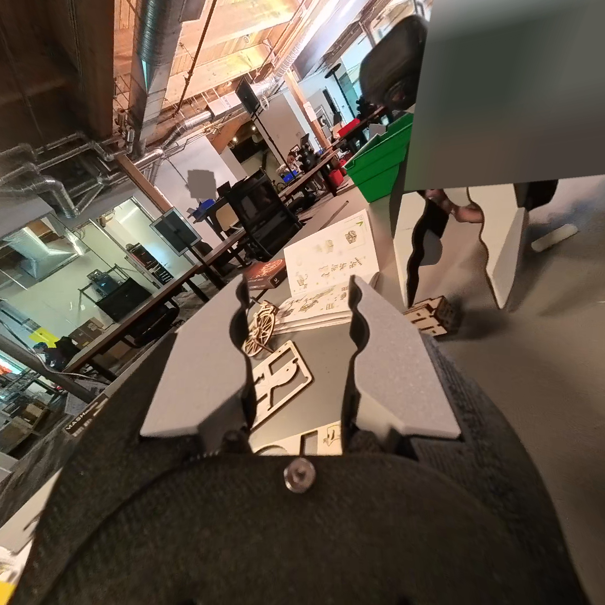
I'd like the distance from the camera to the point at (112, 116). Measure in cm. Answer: 363.7 centimetres
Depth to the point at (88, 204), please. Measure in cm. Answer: 462.4 centimetres
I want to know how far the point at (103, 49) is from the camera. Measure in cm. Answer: 267.2 centimetres
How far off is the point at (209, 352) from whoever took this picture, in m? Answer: 0.083 metres
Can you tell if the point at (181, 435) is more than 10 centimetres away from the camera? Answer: no
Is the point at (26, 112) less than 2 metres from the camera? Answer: no
